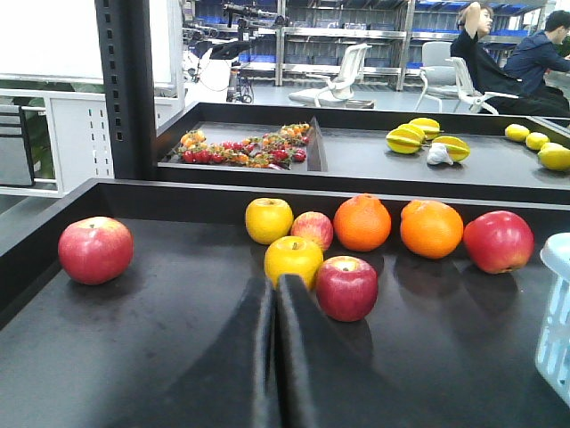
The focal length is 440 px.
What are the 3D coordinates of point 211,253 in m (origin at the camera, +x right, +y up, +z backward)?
(-0.101, -0.094, -0.714)

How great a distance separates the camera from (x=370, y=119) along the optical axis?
1.52 m

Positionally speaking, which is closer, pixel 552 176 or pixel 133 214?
pixel 133 214

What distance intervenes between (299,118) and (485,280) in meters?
0.97

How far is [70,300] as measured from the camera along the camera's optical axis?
577 mm

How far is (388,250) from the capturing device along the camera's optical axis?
0.75 m

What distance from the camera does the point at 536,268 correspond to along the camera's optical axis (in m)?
0.71

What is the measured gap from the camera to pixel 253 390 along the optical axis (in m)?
0.07

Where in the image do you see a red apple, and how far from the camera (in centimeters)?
(346, 287), 53.5 centimeters

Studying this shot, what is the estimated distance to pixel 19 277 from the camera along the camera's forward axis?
0.57 metres

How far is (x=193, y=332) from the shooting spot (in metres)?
0.53

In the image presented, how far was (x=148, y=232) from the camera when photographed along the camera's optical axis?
77.7cm

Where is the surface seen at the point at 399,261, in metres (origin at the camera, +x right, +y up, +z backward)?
(0.207, -0.107, -0.718)

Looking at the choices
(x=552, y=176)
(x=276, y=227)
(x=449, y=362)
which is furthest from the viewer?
(x=552, y=176)

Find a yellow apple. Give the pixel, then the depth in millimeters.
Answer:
(293, 259), 582 millimeters

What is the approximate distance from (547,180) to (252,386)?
126.2 cm

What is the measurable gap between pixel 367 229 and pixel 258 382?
0.65 meters

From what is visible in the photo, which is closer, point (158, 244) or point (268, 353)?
point (268, 353)

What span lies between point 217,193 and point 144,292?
25.3cm
